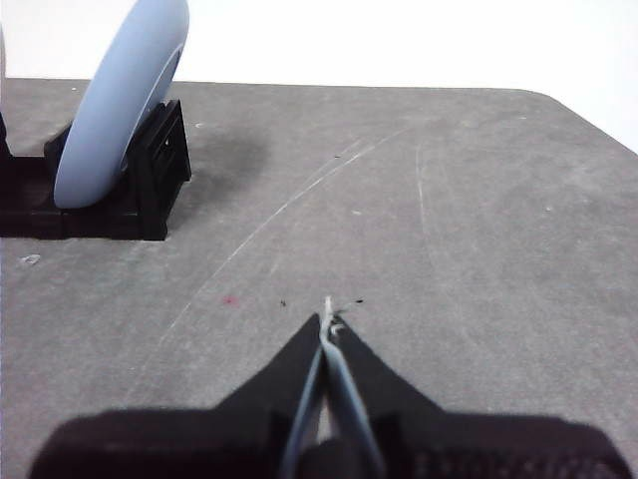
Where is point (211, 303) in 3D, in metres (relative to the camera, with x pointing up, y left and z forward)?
(-0.044, 0.077, 0.303)

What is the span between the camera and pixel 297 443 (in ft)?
0.274

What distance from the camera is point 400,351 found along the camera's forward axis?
27.6 cm

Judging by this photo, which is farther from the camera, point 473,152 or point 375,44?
point 375,44

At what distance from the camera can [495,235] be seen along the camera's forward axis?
388 millimetres

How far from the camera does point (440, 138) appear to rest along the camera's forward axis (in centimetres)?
56.7

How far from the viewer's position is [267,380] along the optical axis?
0.291 ft

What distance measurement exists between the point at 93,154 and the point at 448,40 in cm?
59.9

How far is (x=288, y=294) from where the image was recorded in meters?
0.313

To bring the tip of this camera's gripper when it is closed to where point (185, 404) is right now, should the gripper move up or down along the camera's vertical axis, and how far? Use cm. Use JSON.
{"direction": "down", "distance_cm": 6.2}

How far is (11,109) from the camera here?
582 millimetres

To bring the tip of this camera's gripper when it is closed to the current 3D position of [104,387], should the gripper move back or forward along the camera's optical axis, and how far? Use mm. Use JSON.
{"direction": "forward", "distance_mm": 110}

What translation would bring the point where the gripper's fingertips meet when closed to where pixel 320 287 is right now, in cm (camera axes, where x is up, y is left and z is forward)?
(-1.0, 0.5, 18.7)

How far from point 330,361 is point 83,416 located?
18.5 cm

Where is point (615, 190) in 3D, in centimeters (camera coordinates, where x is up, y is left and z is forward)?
(5.0, -30.0, 47.0)

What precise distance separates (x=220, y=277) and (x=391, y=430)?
0.908 feet

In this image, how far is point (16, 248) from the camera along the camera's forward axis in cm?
34.2

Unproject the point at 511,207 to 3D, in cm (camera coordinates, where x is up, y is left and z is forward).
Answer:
(3.0, -17.6, 43.0)

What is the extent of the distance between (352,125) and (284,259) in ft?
1.000

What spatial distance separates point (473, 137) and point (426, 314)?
348 millimetres

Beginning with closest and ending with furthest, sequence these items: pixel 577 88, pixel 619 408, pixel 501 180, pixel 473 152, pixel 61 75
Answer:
pixel 619 408 < pixel 501 180 < pixel 473 152 < pixel 61 75 < pixel 577 88

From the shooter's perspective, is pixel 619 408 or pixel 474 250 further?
pixel 474 250

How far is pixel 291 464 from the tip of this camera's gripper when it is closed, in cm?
5.7

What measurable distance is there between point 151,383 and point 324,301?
11.9 cm

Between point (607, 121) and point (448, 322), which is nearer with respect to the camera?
point (448, 322)

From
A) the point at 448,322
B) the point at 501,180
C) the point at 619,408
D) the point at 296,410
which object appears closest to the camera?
the point at 296,410

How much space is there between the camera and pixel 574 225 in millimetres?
408
